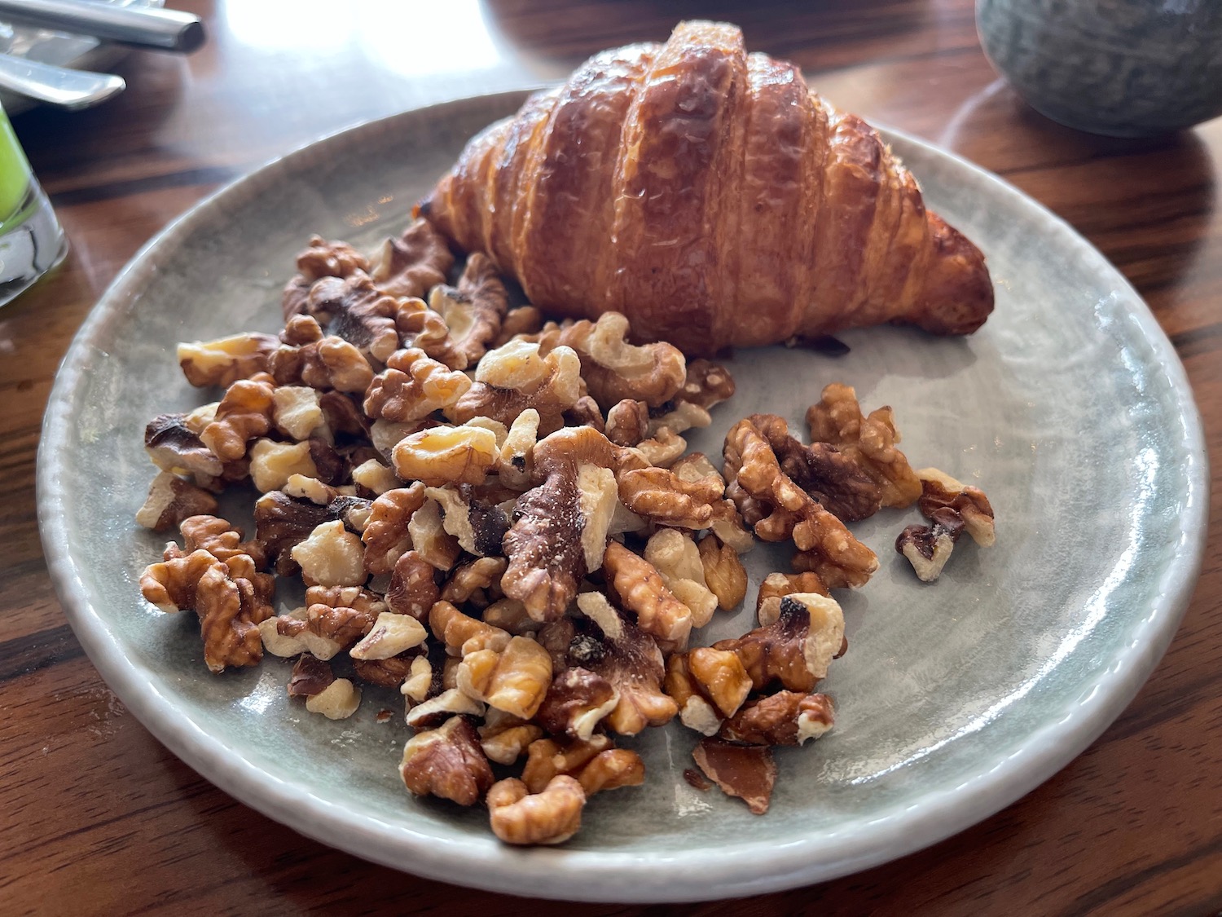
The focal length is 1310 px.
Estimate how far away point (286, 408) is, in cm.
25.7
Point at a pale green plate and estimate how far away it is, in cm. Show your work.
Pixel: (911, 642)
Edge pixels: (46, 522), (1193, 574)
Span in the image = √((1193 - 46)² + (574 - 522)²) = 1148 px
Actual span ≈ 21.1 cm
Depth = focal length × actual span / span in the image = 1310 × 21.1 / 1148 = 24.1 cm
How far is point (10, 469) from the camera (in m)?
0.27
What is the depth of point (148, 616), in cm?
23.2
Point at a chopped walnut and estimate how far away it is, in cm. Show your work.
Pixel: (793, 513)
Edge pixels: (726, 435), (860, 584)
Span in the image = √((860 - 726)² + (584 - 435)²) = 200 px
Actual span ≈ 3.7 cm
Depth = focal length × actual span / span in the image = 1310 × 3.7 / 200 = 24.2 cm
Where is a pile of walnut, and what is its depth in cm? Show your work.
Pixel: (522, 535)
Edge pixels: (149, 437), (931, 577)
Span in the image = √((931 - 149)² + (577 - 437)²) = 794 px
Actual span ≈ 14.2 cm
Depth = focal length × actual span / span in the image = 1310 × 14.2 / 794 = 23.4 cm
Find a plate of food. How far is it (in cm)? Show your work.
Pixel: (628, 486)
Edge pixels: (38, 477), (1202, 486)
Span in the image = √((1202 - 38)² + (486 - 477)²) = 1164 px
Actual span ≈ 22.0 cm
Depth = focal length × actual span / span in the image = 1310 × 22.0 / 1164 = 24.8 cm
